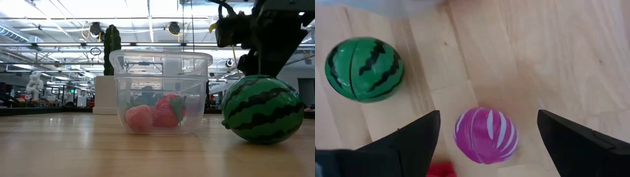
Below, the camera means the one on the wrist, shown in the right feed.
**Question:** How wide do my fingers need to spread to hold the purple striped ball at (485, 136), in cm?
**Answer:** Roughly 5.1 cm

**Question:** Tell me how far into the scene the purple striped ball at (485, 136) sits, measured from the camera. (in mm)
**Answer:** Roughly 117 mm

